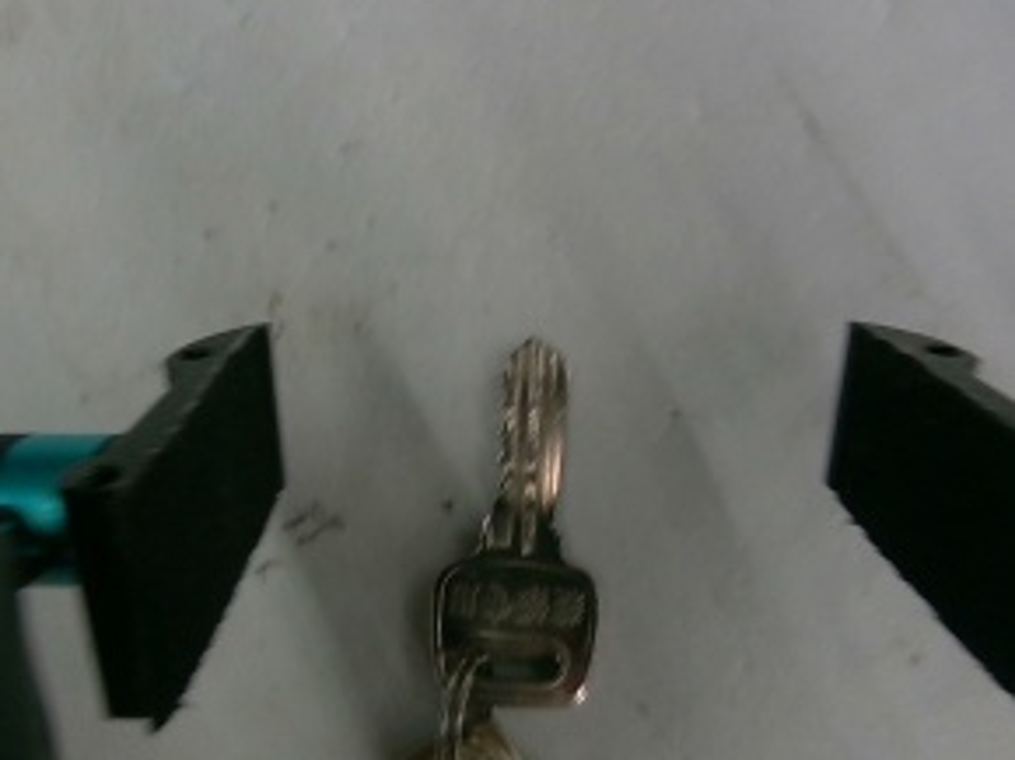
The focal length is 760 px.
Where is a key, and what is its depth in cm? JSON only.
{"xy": [516, 597], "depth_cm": 11.1}
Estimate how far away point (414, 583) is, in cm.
11.8
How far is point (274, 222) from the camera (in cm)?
12.3
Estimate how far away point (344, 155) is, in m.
0.12
